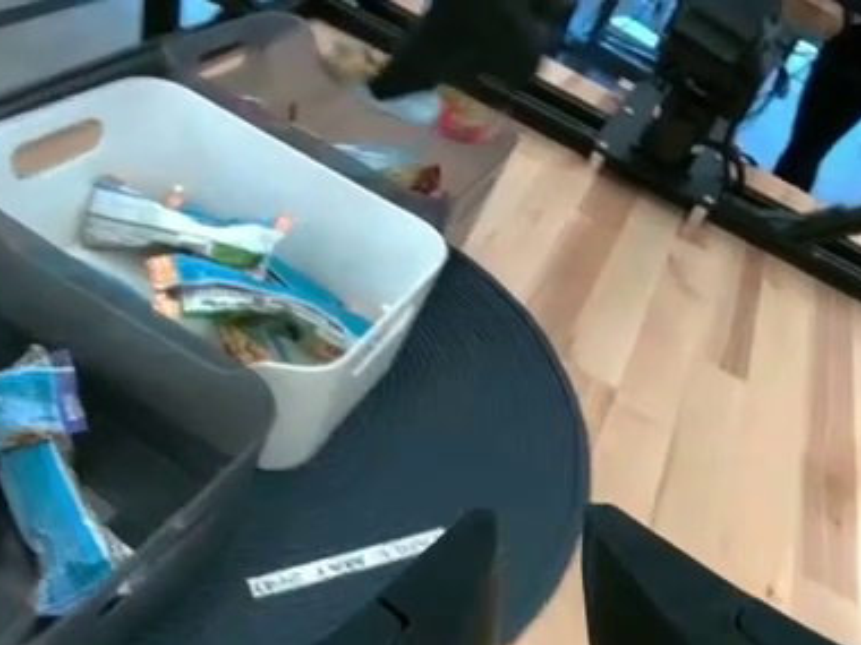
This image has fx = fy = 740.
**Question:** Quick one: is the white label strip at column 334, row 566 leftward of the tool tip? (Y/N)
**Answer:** Y

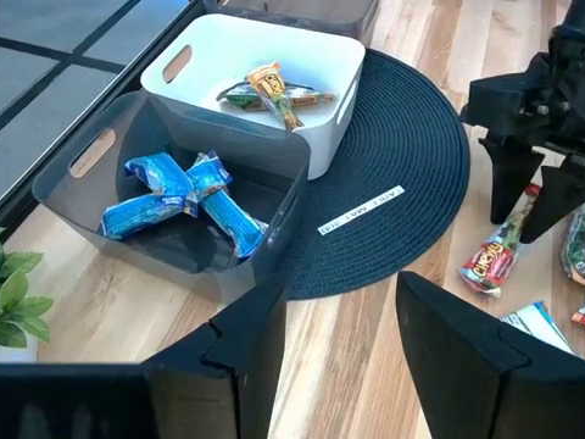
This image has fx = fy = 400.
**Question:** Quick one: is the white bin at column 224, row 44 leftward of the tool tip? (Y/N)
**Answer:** Y

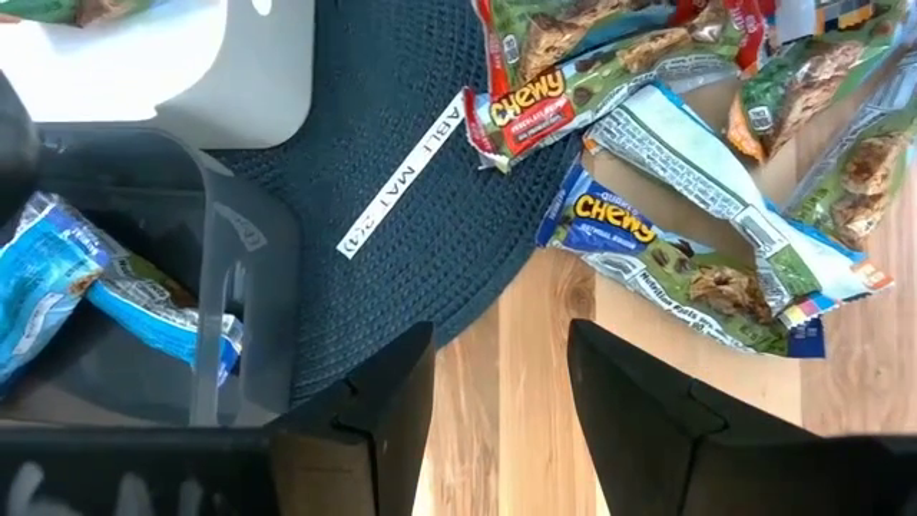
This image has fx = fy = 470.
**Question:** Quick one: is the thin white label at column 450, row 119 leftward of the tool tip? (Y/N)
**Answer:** Y

